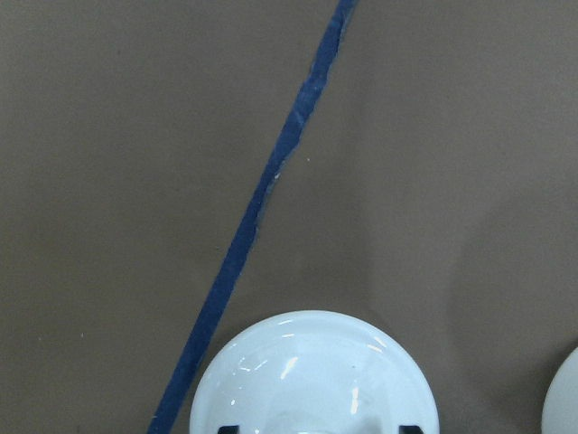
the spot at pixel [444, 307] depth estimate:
0.187 meters
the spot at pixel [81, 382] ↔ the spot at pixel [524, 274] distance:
0.207 meters
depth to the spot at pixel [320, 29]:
0.184 meters
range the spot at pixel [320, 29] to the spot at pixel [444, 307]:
0.135 meters
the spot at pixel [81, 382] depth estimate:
0.194 meters
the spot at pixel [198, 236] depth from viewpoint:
0.190 meters
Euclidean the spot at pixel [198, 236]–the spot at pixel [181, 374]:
0.064 meters
